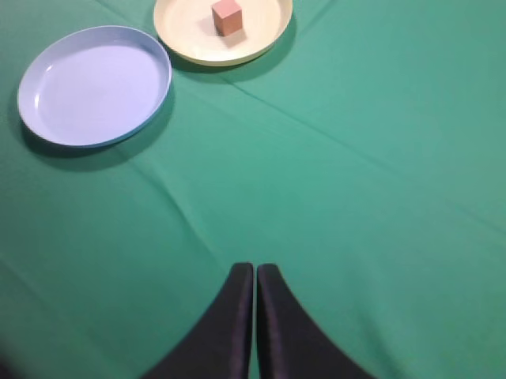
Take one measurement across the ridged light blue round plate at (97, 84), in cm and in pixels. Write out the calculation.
Real span ≈ 18.9 cm
Opposite edges: (19, 86), (168, 86)
Span in pixels = 168 - 19 = 149 px
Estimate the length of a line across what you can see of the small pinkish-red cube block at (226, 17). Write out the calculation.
Real span ≈ 3.8 cm
Opposite edges: (213, 19), (241, 15)
Span in pixels = √((241 - 213)² + (19 - 15)²) = 28 px
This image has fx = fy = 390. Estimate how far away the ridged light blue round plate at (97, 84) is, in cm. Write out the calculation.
Distance from the camera = focal length × real span / span in pixels = 390 × 18.9 / 149 = 49.5 cm
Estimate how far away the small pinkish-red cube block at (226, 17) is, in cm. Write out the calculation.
Distance from the camera = focal length × real span / span in pixels = 390 × 3.8 / 28 = 52.9 cm
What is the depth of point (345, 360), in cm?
6.9
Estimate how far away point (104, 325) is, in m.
0.38
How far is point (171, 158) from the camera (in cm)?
46.0
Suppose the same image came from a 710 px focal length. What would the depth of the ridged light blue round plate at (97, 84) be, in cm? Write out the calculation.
Distance from the camera = focal length × real span / span in pixels = 710 × 18.9 / 149 = 90.1 cm
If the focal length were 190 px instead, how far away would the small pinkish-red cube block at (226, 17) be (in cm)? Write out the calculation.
Distance from the camera = focal length × real span / span in pixels = 190 × 3.8 / 28 = 25.8 cm
